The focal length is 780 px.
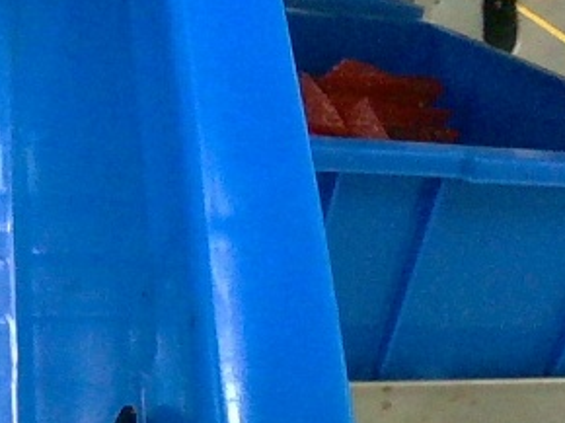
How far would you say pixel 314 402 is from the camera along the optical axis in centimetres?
7.8

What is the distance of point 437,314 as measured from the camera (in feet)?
1.77

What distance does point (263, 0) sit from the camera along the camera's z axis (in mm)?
99

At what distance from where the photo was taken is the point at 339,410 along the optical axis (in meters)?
0.08

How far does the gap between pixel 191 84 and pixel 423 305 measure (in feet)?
1.50

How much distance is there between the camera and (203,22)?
9.6 cm

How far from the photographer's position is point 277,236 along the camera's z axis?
0.09 metres

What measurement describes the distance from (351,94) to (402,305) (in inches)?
14.07

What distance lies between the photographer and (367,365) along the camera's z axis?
53.7cm

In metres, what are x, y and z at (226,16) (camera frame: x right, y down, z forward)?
(-0.007, -0.023, 0.096)

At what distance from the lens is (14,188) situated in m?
0.25

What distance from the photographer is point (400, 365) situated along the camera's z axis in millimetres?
543

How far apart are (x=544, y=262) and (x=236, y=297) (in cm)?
50.1

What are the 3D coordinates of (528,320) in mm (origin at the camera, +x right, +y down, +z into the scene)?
(169, 78, 571)

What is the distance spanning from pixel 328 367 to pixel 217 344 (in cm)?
1.2

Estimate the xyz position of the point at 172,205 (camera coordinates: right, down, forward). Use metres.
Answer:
(-0.013, -0.001, 0.088)
